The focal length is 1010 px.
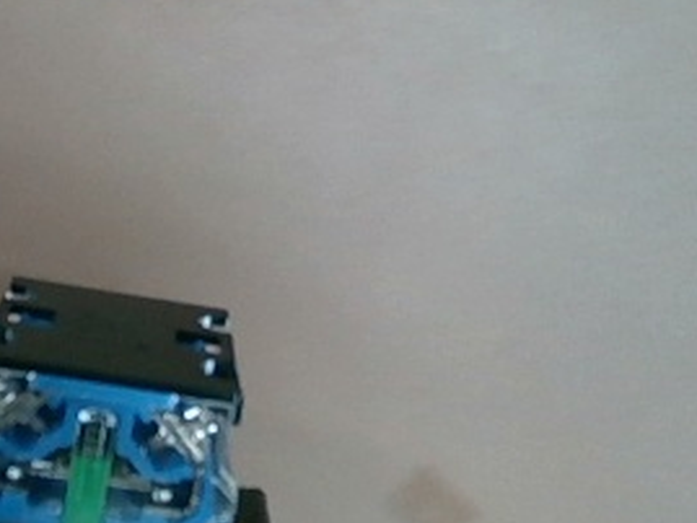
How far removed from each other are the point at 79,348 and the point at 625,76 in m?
0.291

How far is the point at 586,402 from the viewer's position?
1.332ft

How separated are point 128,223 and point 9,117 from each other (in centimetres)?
6.1

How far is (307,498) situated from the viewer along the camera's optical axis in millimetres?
403

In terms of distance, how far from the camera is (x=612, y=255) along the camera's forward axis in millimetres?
397

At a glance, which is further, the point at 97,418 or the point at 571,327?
the point at 571,327

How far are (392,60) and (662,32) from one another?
97 millimetres

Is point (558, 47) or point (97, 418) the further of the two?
point (558, 47)

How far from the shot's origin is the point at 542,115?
0.385 metres

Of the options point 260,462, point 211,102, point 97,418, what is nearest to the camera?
point 97,418

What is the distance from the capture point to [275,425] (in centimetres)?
39.7

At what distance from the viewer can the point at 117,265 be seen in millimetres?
380

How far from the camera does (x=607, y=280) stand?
1.306 ft

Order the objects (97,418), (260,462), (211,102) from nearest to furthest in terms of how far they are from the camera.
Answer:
(97,418) < (211,102) < (260,462)

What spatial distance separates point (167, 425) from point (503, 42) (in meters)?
0.277

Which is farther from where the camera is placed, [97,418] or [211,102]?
[211,102]

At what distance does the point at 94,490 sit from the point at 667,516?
1.088ft

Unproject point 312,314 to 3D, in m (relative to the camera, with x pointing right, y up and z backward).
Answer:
(-0.015, -0.020, -0.391)

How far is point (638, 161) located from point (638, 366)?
77 millimetres

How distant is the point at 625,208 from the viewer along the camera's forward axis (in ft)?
1.292

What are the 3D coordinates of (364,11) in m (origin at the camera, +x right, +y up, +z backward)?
(0.005, 0.093, -0.372)

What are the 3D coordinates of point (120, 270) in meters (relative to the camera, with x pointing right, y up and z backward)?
(-0.088, -0.004, -0.381)

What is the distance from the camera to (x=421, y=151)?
383mm
